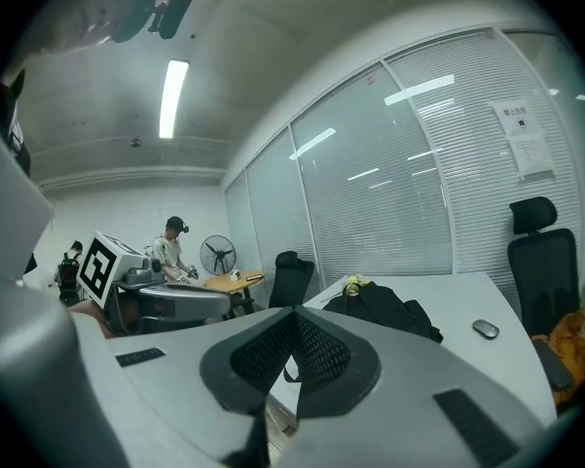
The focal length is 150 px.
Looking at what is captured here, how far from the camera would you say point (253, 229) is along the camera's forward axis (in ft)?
7.460

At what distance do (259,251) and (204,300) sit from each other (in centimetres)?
216.2

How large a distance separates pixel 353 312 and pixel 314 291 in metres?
1.077

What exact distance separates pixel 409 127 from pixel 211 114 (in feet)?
10.219

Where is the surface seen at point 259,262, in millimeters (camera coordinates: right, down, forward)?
(-522, 445, 2270)

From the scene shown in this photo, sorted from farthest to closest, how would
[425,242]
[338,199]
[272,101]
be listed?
[272,101] > [338,199] > [425,242]

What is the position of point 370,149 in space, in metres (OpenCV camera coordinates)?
(0.569, -0.623, 0.922)

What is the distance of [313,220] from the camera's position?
1.411m

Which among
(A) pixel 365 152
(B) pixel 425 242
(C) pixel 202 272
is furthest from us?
(C) pixel 202 272

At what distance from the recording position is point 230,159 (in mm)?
2654

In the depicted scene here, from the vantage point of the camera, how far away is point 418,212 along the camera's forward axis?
0.768 metres

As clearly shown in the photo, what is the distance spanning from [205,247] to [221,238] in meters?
0.352

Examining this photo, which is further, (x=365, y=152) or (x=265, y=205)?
(x=265, y=205)

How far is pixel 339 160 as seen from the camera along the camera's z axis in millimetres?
1120

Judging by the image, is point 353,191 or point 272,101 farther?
point 272,101

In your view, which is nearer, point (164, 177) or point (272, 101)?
point (272, 101)

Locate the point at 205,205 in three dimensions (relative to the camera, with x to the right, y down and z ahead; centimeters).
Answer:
(-187.9, -61.5, 291.4)

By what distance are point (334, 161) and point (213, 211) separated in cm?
276.3

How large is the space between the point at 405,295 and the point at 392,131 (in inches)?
41.10

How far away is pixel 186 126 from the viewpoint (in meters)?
2.164

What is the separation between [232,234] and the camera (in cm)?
297.2

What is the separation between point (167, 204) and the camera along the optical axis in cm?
247.6

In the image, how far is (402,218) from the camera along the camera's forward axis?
848mm
